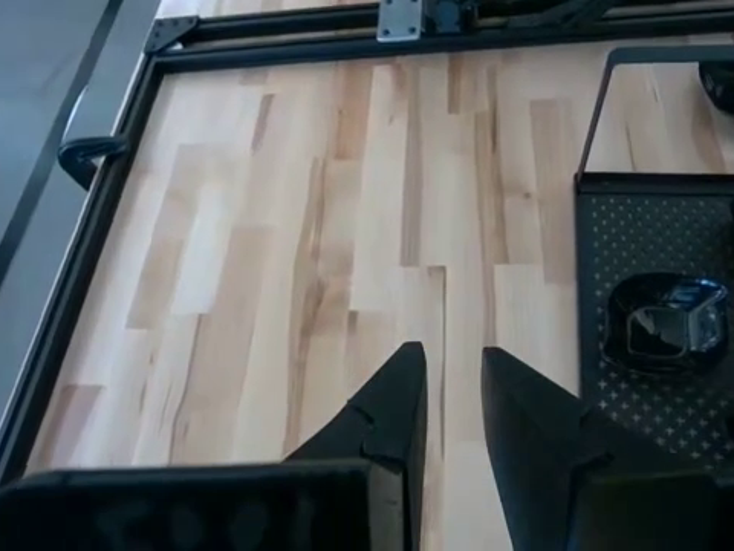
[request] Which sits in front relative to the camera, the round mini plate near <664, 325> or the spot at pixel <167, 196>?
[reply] The round mini plate near <664, 325>, it seems.
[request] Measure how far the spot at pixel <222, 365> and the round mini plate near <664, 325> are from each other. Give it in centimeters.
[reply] It comes to 37.2 cm.
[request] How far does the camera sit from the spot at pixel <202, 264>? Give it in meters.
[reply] 0.508 m from the camera.
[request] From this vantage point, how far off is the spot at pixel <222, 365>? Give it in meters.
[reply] 0.456 m from the camera.
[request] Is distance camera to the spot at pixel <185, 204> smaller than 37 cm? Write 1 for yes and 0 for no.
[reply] 0
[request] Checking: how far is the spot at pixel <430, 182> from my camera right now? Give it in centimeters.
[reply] Close to 49.5 cm.
